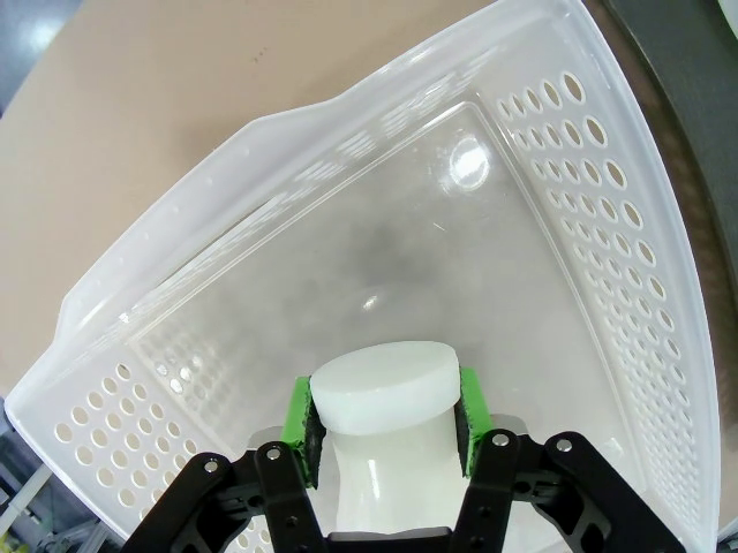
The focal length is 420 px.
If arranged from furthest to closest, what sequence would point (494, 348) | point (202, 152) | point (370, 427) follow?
point (494, 348)
point (202, 152)
point (370, 427)

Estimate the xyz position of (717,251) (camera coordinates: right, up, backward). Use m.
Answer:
(0.169, 0.015, -0.151)

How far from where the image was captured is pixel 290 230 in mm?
155

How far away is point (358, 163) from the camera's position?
0.478ft

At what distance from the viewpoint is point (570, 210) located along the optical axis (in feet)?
0.441

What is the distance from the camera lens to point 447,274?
0.522 feet

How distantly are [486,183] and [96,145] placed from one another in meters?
0.160

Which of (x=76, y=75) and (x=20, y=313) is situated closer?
(x=76, y=75)

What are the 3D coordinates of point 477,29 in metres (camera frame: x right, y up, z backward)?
(0.021, 0.047, -0.067)

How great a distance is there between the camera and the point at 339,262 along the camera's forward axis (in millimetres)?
158

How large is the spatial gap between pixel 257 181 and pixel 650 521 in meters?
0.108

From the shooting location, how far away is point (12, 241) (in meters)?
0.158

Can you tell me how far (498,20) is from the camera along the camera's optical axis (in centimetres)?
6.6

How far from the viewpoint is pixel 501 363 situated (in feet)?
0.564

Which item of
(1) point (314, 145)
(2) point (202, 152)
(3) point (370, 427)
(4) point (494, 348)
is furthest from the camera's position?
(4) point (494, 348)

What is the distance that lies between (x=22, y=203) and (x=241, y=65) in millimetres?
131

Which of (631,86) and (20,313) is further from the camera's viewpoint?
(20,313)

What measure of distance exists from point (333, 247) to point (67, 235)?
4.97 inches

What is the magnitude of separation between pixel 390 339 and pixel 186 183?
0.110 meters

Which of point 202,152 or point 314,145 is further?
point 202,152

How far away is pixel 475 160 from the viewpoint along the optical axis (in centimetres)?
14.5

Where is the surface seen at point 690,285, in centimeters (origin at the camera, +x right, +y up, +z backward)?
(8.6, -0.1, -8.9)

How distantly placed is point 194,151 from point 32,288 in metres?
0.121
